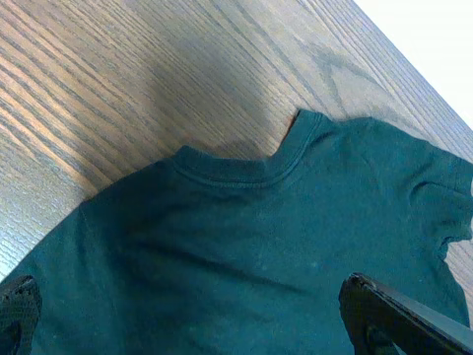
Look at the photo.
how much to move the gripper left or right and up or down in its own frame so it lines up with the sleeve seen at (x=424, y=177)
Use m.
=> Shift 0.265 meters right and 0.086 meters down.
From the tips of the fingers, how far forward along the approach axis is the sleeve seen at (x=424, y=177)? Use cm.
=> 25.5 centimeters ahead.
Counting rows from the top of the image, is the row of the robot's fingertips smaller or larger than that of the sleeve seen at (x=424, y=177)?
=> The row number is larger for the robot's fingertips.
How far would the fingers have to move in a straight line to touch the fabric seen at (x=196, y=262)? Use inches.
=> The fabric seen at (x=196, y=262) is 6.2 inches away.
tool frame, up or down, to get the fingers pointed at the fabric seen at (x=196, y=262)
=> The gripper should go down.
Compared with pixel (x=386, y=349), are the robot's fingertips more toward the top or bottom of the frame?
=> The robot's fingertips are closer to the top edge than pixel (x=386, y=349).
